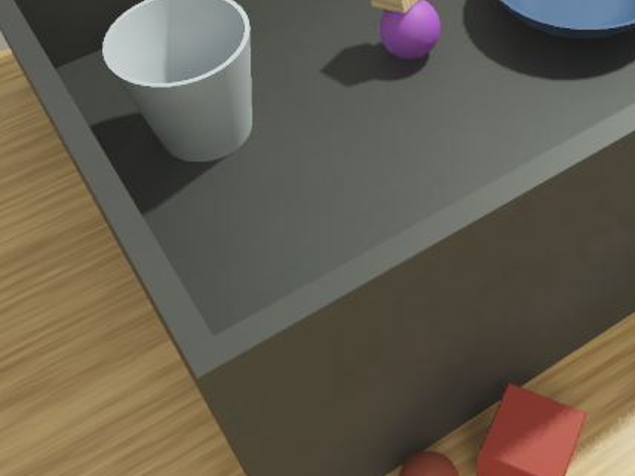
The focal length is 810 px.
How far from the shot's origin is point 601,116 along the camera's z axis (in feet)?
1.714

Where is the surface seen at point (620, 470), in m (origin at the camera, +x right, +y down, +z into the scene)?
(0.148, 0.114, 0.388)

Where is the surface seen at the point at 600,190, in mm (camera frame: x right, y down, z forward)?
(111, -19, 312)

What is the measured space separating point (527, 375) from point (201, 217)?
22.1cm

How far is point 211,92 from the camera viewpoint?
48.4 centimetres

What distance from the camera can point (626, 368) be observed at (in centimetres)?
41.8

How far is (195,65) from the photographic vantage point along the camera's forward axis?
556 millimetres

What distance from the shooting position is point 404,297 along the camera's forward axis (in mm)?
288

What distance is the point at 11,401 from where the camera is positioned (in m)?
0.455

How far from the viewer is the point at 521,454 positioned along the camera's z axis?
0.360 meters

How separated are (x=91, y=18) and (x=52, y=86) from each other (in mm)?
277

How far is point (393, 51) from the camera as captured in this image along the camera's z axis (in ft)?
1.838

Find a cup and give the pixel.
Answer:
[184, 52]

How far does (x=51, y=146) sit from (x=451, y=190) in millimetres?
274
